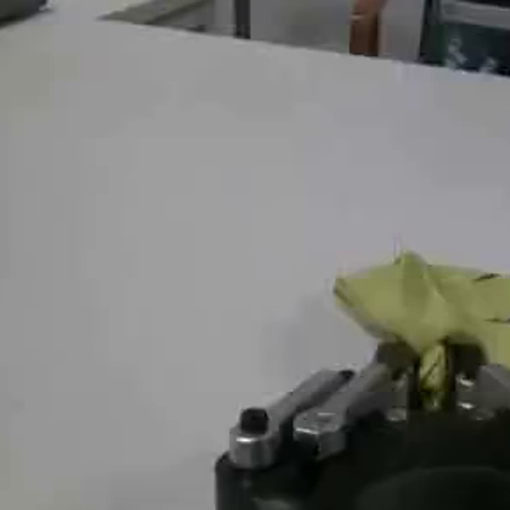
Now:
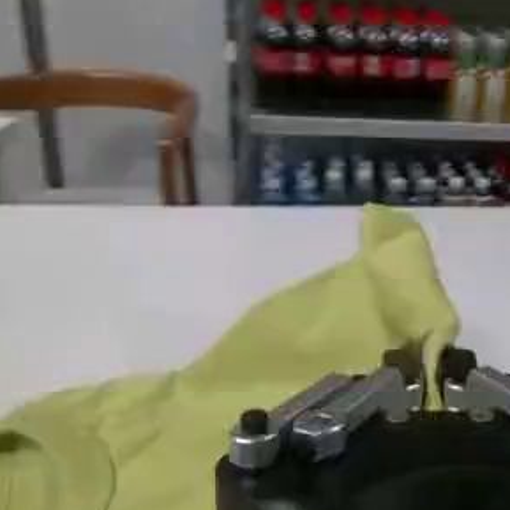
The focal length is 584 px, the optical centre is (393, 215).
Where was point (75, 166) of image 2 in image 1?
[262, 41]
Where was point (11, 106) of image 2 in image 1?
out of view
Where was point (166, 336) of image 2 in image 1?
[398, 174]
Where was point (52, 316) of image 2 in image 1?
[286, 139]
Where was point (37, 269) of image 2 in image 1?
[267, 97]
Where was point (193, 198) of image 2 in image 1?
hidden
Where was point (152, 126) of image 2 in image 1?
[337, 8]
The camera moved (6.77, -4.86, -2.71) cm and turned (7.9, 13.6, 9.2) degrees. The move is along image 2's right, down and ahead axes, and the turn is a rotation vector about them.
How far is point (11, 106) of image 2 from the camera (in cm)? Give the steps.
In image 1: out of view, so can't triangulate
Estimated depth ≈ 140.1 cm
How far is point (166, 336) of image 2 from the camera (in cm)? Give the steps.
In image 1: (398, 174)
Lens distortion: small
Corrected for the turn = (398, 174) rotated by (-7.9, -13.6, -9.2) degrees = (257, 266)
Disparity in x = 257 − 166 = 91 px
Pixels from centre = 257 − 393 = -136 px
Depth = (focal length × move right − pixels from centre × move ahead) ÷ disparity = (584 × 6.77 − (-136) × (-2.71)) ÷ 91 = (3953.68 − 368.56) ÷ 91 = 3585.12 ÷ 91 = 39.4 cm
